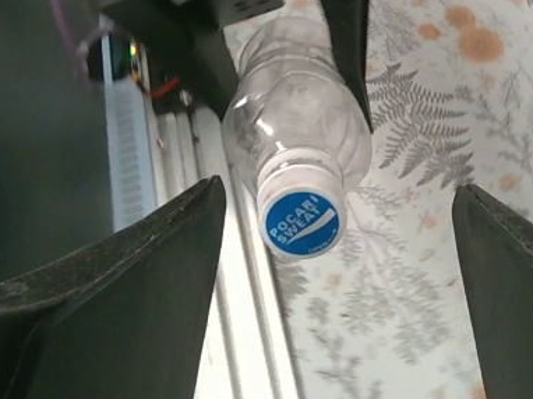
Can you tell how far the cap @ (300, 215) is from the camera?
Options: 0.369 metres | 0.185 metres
0.185 metres
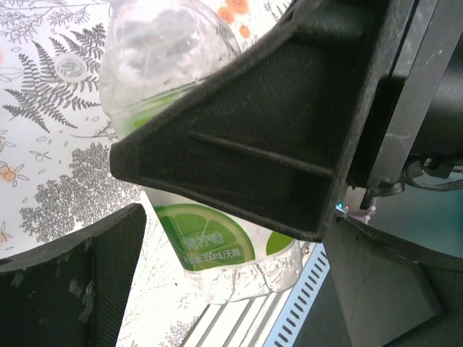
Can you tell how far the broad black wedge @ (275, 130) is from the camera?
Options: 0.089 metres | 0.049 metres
0.089 metres
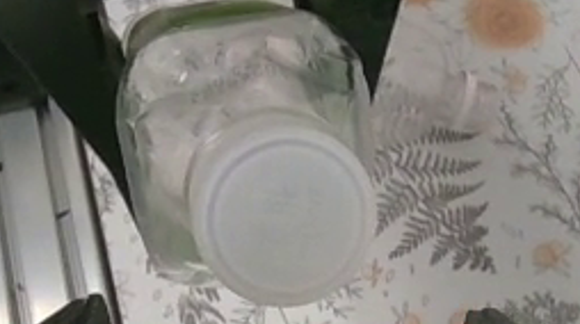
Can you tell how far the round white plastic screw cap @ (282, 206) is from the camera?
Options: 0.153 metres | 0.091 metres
0.153 metres
